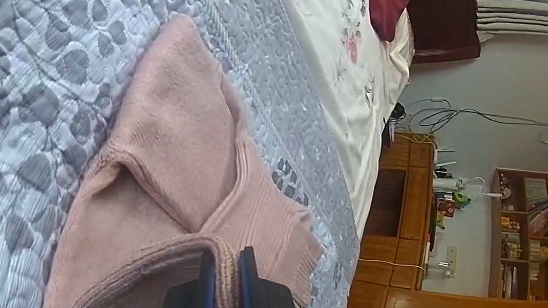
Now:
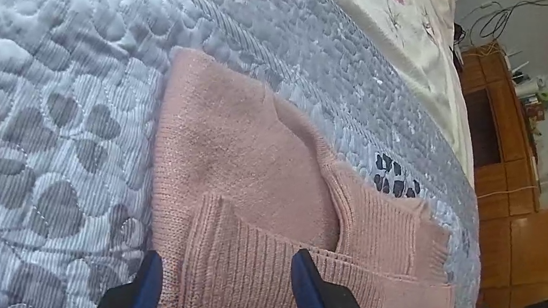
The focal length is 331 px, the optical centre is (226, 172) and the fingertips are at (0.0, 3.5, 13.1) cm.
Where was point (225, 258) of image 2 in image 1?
[157, 148]
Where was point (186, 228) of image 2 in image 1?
[142, 116]
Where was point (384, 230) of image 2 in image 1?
[268, 207]
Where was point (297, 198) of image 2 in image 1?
[213, 146]
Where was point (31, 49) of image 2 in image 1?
out of view
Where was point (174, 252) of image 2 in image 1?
[131, 124]
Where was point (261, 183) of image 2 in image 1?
[194, 121]
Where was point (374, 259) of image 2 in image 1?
[253, 223]
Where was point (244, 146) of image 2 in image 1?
[193, 91]
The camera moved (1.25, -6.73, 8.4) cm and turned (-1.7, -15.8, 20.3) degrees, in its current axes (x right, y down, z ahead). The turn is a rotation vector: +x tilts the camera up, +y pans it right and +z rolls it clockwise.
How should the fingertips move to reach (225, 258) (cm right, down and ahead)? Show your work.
Match in image 1: (157, 148)
Lens distortion: small
Without the rotation = (157, 148) rotated by (1.7, 15.8, -20.3) degrees = (242, 148)
Shift in y = 148 - 258 = -110 px
Pixels from centre = 148 - 172 = -24 px
Depth = (focal length * move down - pixels from centre * move ahead) / shift = (331 * (-6.73) - (-24) * 8.4) / (-110) = (-2227.63 - (-201.6)) / (-110) = -2026.03 / (-110) = 18.4 cm
Right of the camera = (x - centre x) * depth / focal length = (225 - 226) * 18.4 / 331 = -0.1 cm
Down from the camera = (y - centre y) * depth / focal length = (258 - 172) * 18.4 / 331 = 4.8 cm
From the fingertips = (right, down, depth) - fingertips = (-0.1, 4.8, 18.4) - (0.0, 3.5, 13.1) = (-0.1, 1.3, 5.3) cm
Between the fingers? no
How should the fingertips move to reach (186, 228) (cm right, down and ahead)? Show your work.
Match in image 1: (142, 116)
Lens distortion: small
Without the rotation = (142, 116) rotated by (1.7, 15.8, -20.3) degrees = (218, 124)
Shift in y = 124 - 228 = -104 px
Pixels from centre = 124 - 172 = -48 px
Depth = (focal length * move down - pixels from centre * move ahead) / shift = (331 * (-6.73) - (-48) * 8.4) / (-104) = (-2227.63 - (-403.2)) / (-104) = -1824.43 / (-104) = 17.5 cm
Right of the camera = (x - centre x) * depth / focal length = (186 - 226) * 17.5 / 331 = -2.1 cm
Down from the camera = (y - centre y) * depth / focal length = (228 - 172) * 17.5 / 331 = 3.0 cm
From the fingertips = (right, down, depth) - fingertips = (-2.1, 3.0, 17.5) - (0.0, 3.5, 13.1) = (-2.1, -0.5, 4.4) cm
Between the fingers? no
